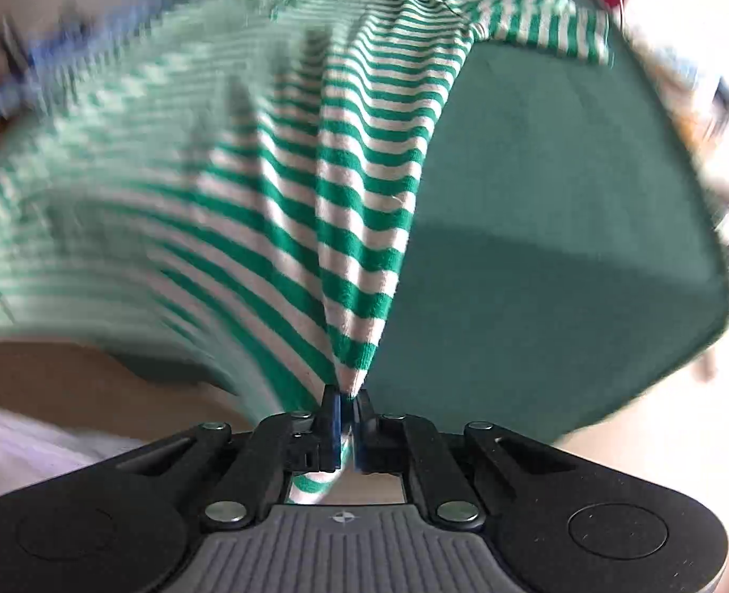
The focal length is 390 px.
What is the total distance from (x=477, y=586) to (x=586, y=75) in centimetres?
32.8

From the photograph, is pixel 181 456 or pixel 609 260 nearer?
pixel 181 456

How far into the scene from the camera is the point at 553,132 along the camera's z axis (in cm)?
20.7

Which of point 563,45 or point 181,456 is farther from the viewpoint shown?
point 563,45

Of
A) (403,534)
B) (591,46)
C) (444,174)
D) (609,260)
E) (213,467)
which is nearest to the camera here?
(403,534)

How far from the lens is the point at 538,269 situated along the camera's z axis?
0.566 ft

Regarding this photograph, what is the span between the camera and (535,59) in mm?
256

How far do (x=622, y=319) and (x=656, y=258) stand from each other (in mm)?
36

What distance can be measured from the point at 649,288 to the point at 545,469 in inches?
5.50

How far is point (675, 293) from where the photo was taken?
15.3cm

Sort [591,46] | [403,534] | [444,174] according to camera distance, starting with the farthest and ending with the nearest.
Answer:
1. [591,46]
2. [444,174]
3. [403,534]

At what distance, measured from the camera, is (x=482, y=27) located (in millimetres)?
276

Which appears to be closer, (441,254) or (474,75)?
(441,254)

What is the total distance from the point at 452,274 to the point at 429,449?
4.57 inches

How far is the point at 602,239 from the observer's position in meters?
0.167

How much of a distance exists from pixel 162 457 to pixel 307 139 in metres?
0.197

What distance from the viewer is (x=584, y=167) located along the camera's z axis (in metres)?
0.191

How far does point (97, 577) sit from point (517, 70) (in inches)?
13.28

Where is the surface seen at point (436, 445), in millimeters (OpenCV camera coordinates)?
(16, 32, 81)

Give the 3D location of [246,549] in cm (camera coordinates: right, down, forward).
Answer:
(-1.6, 3.5, 4.4)

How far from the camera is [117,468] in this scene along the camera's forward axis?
0.058 meters

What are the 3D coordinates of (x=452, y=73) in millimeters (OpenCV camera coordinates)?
(62, -154, 238)

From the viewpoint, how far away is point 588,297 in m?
0.171
